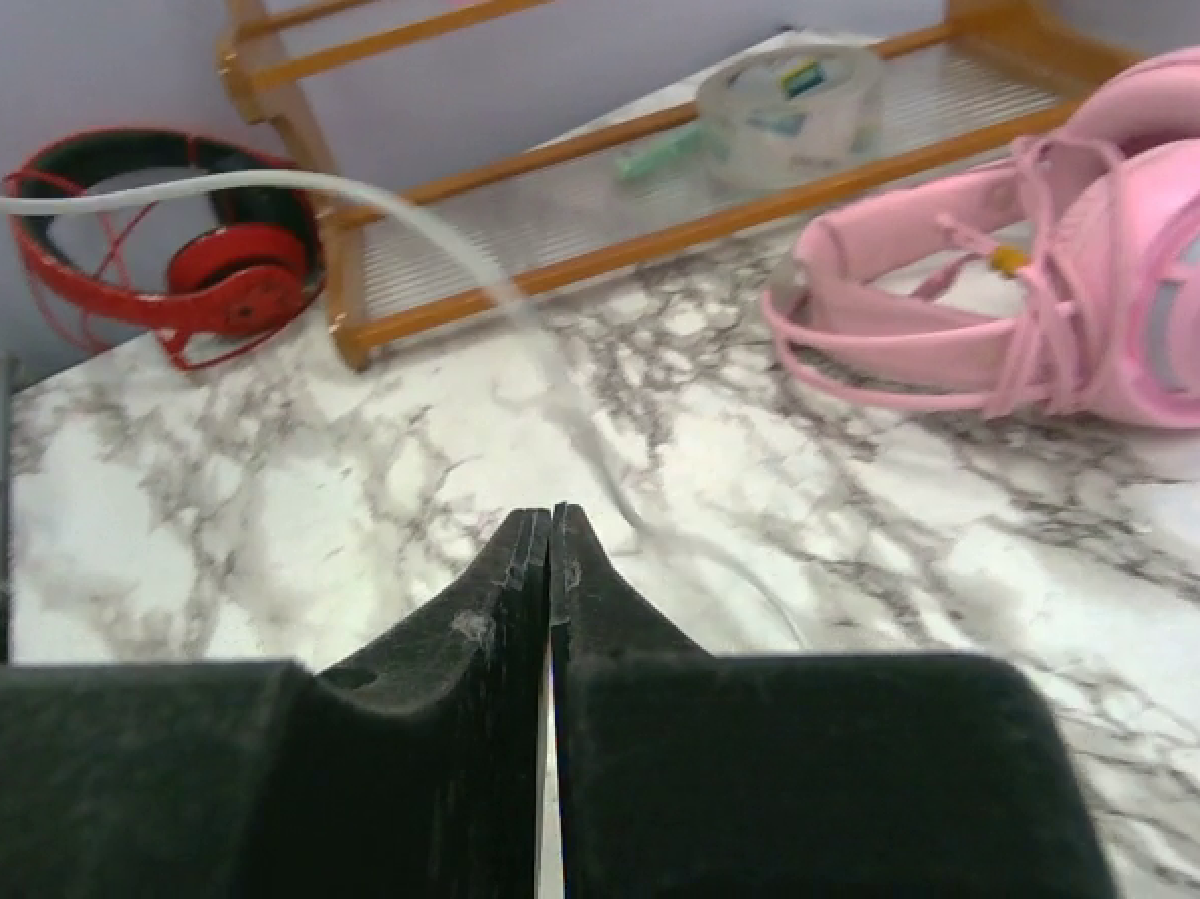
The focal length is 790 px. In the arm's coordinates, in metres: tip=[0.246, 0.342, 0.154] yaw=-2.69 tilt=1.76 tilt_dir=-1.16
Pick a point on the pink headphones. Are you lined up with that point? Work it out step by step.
Pink headphones: at (1110, 339)
Spot straight below the gripper: (656, 848)
Gap right in the image ~ 0.174 m
Gap up in the image ~ 0.118 m
Image right, in the arm's axes = (cos(yaw), sin(yaw)) = (cos(-2.69), sin(-2.69)) = (-0.900, -0.436)
Image up, in the arm's axes = (-sin(yaw), cos(yaw)) = (0.436, -0.900)
Move = gap right * image right + gap up * image up = 0.174 * (-0.900, -0.436) + 0.118 * (0.436, -0.900) = (-0.105, -0.182) m
New position = tip + move = (0.246, 0.342) + (-0.105, -0.182) = (0.141, 0.160) m
Length of the move = sqrt((-0.105)**2 + (-0.182)**2) = 0.210 m
Lined up (within 0.02 m)? 0.210 >= 0.02, so no
